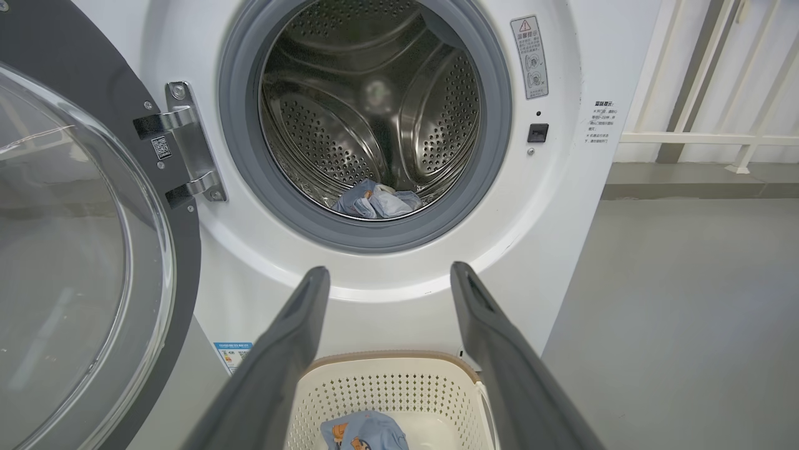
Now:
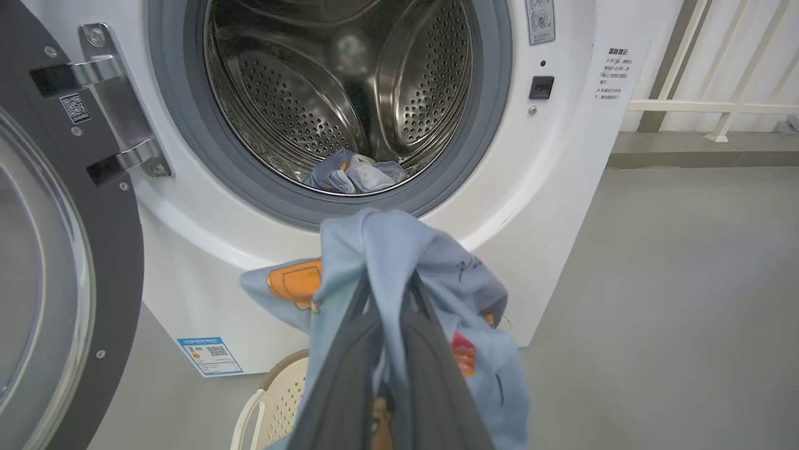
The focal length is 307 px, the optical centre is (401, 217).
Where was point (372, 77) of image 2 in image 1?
[395, 116]
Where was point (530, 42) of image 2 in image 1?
[527, 97]
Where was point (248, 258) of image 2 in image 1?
[283, 272]
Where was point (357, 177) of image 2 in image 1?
[379, 204]
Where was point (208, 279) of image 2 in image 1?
[247, 289]
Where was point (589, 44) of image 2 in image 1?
[577, 98]
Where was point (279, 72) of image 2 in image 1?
[313, 110]
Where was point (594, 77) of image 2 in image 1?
[583, 124]
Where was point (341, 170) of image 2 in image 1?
[364, 198]
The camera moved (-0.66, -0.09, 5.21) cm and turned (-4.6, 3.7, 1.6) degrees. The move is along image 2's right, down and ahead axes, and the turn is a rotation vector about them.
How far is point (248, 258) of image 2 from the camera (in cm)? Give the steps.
In image 1: (283, 272)
Lens distortion: small
Without the rotation = (283, 272) rotated by (4.6, -3.7, -1.6) degrees = (262, 252)
Parallax in x = 262 - 248 = 14 px
Pixels from centre = 262 - 401 = -139 px
Depth = (focal length × move right - pixels from centre × move ahead) / parallax = (307 × (-0.66) - (-139) × 5.21) / 14 = (-202.62 - (-724.19)) / 14 = 521.57 / 14 = 37.3 cm
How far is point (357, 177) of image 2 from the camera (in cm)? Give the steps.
In image 1: (379, 204)
Lens distortion: small
Without the rotation = (379, 204) rotated by (4.6, -3.7, -1.6) degrees = (358, 180)
Parallax in y = 180 - 177 = 3 px, too small to triangulate
Depth by eye ≈ 45.4 cm
